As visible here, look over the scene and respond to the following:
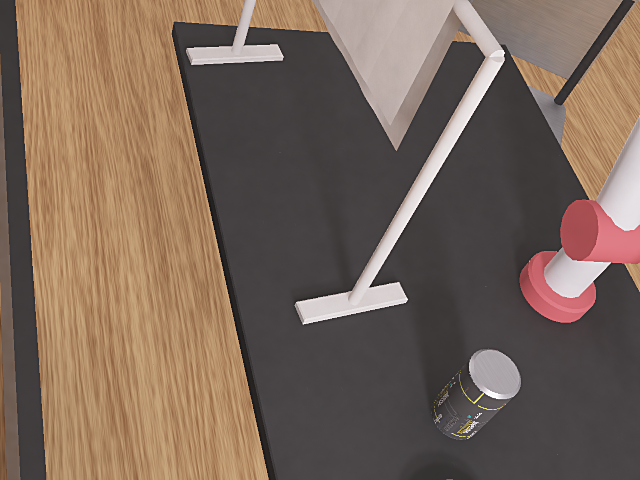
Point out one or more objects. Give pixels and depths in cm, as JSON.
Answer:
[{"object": "can", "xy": [476, 394], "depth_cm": 94.6}]

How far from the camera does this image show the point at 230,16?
113.36 inches

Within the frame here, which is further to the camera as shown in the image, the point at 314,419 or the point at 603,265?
the point at 603,265

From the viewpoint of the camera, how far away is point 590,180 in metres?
2.907

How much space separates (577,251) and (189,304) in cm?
123.6

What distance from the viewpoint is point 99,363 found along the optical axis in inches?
76.72

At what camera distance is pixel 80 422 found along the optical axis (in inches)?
72.80

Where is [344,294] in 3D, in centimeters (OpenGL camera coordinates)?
(3.3, -7.3, -109.9)

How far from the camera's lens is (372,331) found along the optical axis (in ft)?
3.577

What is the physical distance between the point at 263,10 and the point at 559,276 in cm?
206.8

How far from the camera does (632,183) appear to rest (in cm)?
103.9

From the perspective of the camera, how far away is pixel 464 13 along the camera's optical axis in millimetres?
796

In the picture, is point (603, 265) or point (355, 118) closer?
point (603, 265)

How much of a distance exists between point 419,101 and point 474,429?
405mm

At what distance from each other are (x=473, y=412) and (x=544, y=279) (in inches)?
11.97

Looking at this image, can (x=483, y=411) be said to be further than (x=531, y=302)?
No

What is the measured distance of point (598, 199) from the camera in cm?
108.8

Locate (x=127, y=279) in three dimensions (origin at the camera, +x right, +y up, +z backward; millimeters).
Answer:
(-497, -102, -2111)
